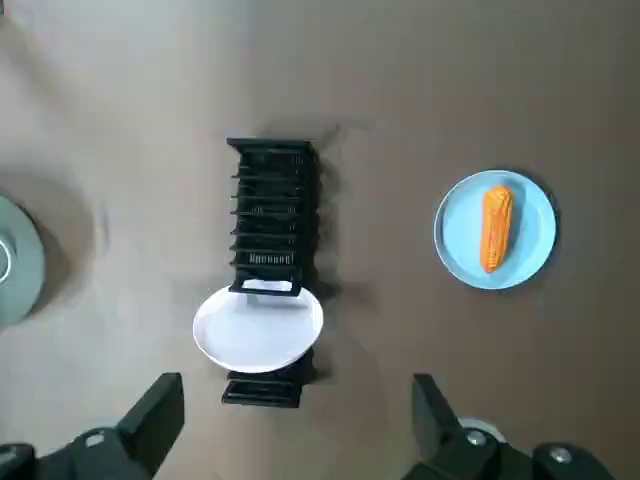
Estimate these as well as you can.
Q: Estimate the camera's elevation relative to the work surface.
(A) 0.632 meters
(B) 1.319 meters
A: A
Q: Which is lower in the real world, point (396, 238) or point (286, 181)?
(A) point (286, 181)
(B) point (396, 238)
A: B
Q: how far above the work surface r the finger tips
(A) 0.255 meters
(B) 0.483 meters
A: B
